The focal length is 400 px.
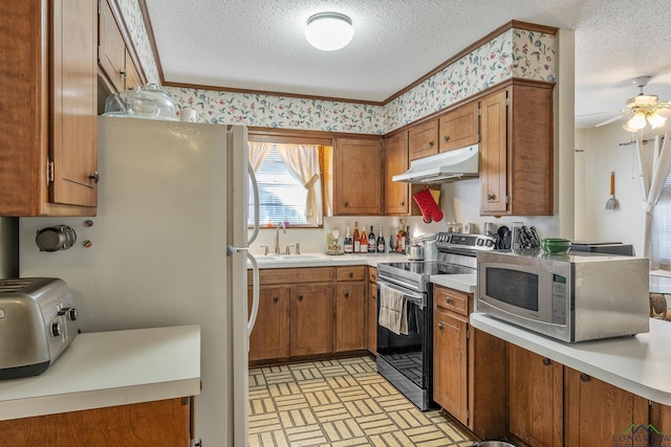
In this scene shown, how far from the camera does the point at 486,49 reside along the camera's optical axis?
2.73 m

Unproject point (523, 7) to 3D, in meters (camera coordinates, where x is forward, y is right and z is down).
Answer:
(2.32, 1.09, -1.25)

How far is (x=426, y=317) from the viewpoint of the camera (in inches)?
105

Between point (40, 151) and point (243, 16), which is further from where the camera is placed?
point (243, 16)

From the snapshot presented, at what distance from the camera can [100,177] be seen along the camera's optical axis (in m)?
1.48

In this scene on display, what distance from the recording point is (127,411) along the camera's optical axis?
100cm

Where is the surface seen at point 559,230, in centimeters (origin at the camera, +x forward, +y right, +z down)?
(257, 143, 5)

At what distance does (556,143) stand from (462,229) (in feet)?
3.38

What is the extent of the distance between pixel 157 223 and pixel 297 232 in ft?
8.93

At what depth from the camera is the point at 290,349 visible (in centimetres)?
356

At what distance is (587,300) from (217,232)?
148 cm

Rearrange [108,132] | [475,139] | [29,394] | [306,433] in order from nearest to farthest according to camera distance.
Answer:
[29,394], [108,132], [306,433], [475,139]

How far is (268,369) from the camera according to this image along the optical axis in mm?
3490

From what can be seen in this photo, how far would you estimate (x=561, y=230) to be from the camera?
8.40ft

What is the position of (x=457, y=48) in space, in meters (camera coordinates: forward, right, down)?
(2.90, 0.88, -1.27)

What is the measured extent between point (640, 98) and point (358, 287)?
9.38 feet

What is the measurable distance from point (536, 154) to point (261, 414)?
8.14 feet

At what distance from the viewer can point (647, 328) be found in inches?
64.5

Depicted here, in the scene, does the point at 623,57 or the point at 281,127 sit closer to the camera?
the point at 623,57

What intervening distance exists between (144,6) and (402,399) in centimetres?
304

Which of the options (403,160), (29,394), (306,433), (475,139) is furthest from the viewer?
(403,160)

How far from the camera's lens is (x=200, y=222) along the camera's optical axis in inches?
62.6

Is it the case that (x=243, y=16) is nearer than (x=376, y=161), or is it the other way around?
(x=243, y=16)
